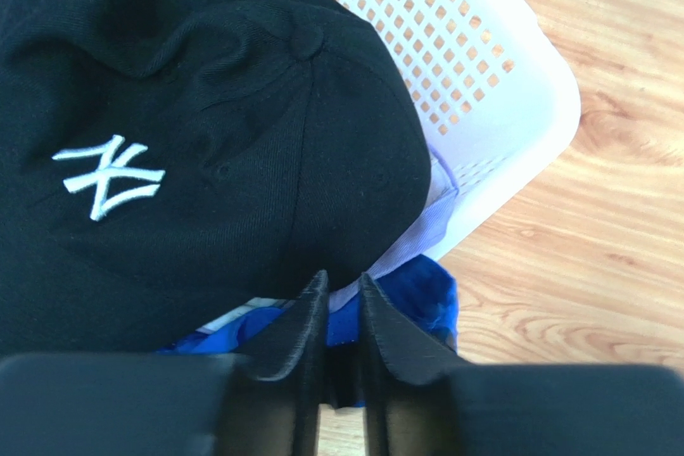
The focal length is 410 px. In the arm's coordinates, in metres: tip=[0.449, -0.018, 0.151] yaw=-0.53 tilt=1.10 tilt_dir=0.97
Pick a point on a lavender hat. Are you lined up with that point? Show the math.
Lavender hat: at (429, 223)
Going straight down, the gripper lands at: (318, 303)
Gap right in the picture ≈ 0.038 m
Gap up in the picture ≈ 0.028 m
Picture right, in the arm's axes = (cos(yaw), sin(yaw)) = (cos(-0.53), sin(-0.53)) = (0.863, -0.506)
Picture up, in the arm's axes = (-sin(yaw), cos(yaw)) = (0.506, 0.863)
Move = gap right · picture right + gap up · picture up = 0.038 · (0.863, -0.506) + 0.028 · (0.506, 0.863) = (0.047, 0.005) m
Goal = tip + move = (0.449, -0.018) + (0.047, 0.005) = (0.496, -0.013) m
Distance to move = √(0.047² + 0.005²) = 0.047 m
Lined up (within 0.02 m)? 0.047 ≥ 0.02, so no
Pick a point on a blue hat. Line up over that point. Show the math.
Blue hat: at (410, 299)
Going straight down, the gripper lands at: (318, 303)
Gap right in the picture ≈ 0.026 m
Gap up in the picture ≈ -0.005 m
Picture right, in the arm's axes = (cos(yaw), sin(yaw)) = (cos(-0.53), sin(-0.53)) = (0.863, -0.506)
Picture up, in the arm's axes = (-sin(yaw), cos(yaw)) = (0.506, 0.863)
Move = gap right · picture right + gap up · picture up = 0.026 · (0.863, -0.506) + (-0.005) · (0.506, 0.863) = (0.020, -0.017) m
Goal = tip + move = (0.449, -0.018) + (0.020, -0.017) = (0.469, -0.035) m
Distance to move = √(0.020² + (-0.017)²) = 0.026 m
Lined up before the move (within 0.02 m)? 0.026 ≥ 0.02, so no
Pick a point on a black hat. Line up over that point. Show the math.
Black hat: at (153, 161)
Going straight down, the gripper lands at: (318, 303)
Gap right in the picture ≈ -0.076 m
Gap up in the picture ≈ 0.048 m
Picture right, in the arm's axes = (cos(yaw), sin(yaw)) = (cos(-0.53), sin(-0.53)) = (0.863, -0.506)
Picture up, in the arm's axes = (-sin(yaw), cos(yaw)) = (0.506, 0.863)
Move = gap right · picture right + gap up · picture up = -0.076 · (0.863, -0.506) + 0.048 · (0.506, 0.863) = (-0.041, 0.080) m
Goal = tip + move = (0.449, -0.018) + (-0.041, 0.080) = (0.408, 0.062) m
Distance to move = √((-0.041)² + 0.080²) = 0.090 m
Lined up before the move (within 0.02 m)? 0.090 ≥ 0.02, so no
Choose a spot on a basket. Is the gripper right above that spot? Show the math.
Basket: at (524, 85)
Going straight down, the gripper lands at: (318, 303)
Gap right in the picture ≈ 0.106 m
Gap up in the picture ≈ 0.116 m
Picture right, in the arm's axes = (cos(yaw), sin(yaw)) = (cos(-0.53), sin(-0.53)) = (0.863, -0.506)
Picture up, in the arm's axes = (-sin(yaw), cos(yaw)) = (0.506, 0.863)
Move = gap right · picture right + gap up · picture up = 0.106 · (0.863, -0.506) + 0.116 · (0.506, 0.863) = (0.150, 0.046) m
Goal = tip + move = (0.449, -0.018) + (0.150, 0.046) = (0.599, 0.028) m
Distance to move = √(0.150² + 0.046²) = 0.157 m
Lined up (within 0.02 m)? 0.157 ≥ 0.02, so no
